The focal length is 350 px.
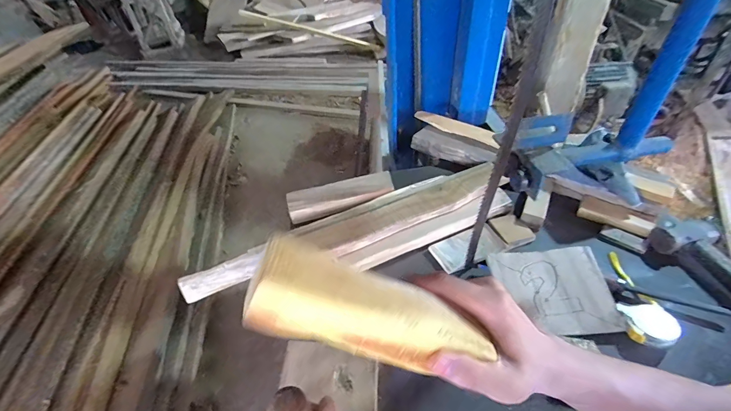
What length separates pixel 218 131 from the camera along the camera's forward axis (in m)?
2.141

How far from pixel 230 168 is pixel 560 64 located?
1.721m

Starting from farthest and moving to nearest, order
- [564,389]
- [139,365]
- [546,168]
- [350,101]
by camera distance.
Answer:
[350,101]
[139,365]
[546,168]
[564,389]

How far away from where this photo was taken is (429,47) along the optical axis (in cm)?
91.1

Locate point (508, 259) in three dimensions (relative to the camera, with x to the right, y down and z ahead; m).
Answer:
(0.254, 0.096, 0.615)

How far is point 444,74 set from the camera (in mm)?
952

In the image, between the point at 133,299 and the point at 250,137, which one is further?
the point at 250,137

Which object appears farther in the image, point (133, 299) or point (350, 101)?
point (350, 101)

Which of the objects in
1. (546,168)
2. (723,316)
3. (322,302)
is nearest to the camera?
(322,302)

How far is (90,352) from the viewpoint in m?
1.018

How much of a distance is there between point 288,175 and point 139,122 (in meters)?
0.770

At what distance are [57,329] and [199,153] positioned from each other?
1099mm

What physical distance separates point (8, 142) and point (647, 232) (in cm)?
180.4

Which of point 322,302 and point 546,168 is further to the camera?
point 546,168

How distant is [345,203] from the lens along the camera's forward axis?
76.0 cm

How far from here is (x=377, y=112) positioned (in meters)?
1.386

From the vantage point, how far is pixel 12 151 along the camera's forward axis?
1134 mm

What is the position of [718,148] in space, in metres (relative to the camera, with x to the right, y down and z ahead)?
(1.678, -0.271, 1.645)

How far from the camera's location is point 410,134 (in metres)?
1.044

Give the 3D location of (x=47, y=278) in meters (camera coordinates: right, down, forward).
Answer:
(-0.952, 0.219, 1.037)

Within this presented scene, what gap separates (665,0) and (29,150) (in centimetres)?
241.4

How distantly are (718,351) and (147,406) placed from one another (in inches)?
52.13

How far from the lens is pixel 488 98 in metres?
0.999
